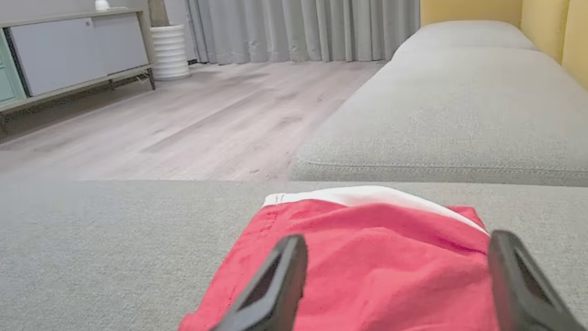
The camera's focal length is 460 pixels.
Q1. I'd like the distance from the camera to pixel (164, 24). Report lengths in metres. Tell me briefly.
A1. The estimated depth of pixel (164, 24) from the camera is 3.559 metres.

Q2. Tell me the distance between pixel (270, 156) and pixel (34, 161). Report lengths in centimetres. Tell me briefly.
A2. The Euclidean distance from pixel (270, 156) to pixel (34, 161) measures 96.6 centimetres.

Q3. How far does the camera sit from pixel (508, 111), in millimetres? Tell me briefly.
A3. The camera is separated from pixel (508, 111) by 765 millimetres.

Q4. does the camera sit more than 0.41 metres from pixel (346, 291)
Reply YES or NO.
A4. NO

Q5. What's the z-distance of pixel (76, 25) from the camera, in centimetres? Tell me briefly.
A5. The z-distance from the camera to pixel (76, 25) is 267.8 centimetres.

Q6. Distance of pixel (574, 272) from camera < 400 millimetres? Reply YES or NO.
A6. YES

